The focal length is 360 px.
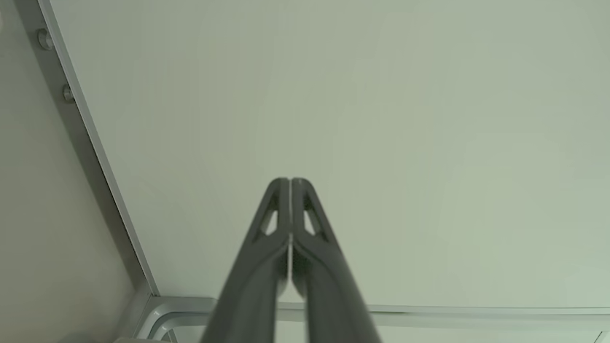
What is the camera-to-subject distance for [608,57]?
516 mm

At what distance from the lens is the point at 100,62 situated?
56.4cm

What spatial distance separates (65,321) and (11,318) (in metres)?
0.134

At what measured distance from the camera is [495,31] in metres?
0.511

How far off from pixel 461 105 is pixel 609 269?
50.4 centimetres

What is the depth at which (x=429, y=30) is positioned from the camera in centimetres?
51.9

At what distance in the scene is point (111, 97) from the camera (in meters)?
0.597

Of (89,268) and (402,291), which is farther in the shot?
(402,291)

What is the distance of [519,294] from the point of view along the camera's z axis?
0.799 m

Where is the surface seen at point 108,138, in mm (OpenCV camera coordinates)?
(-368, -62, 639)

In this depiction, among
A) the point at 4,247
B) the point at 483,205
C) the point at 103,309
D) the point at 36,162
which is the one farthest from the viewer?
the point at 103,309

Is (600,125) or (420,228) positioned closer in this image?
(600,125)

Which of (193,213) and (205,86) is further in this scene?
(193,213)

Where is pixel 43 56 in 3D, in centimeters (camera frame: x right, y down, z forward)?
(-47.1, -20.9, 59.7)

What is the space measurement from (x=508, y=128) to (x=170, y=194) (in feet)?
2.041

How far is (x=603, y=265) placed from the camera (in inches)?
28.74

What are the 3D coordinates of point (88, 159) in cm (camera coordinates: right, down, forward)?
(-46.3, -2.7, 72.7)

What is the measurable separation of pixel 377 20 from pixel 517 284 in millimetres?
638

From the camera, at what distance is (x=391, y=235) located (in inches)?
29.08

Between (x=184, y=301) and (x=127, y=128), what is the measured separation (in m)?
0.483

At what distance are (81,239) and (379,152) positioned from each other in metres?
0.621

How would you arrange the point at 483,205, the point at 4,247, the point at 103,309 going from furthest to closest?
the point at 103,309 > the point at 483,205 > the point at 4,247

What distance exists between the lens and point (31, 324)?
22.24 inches
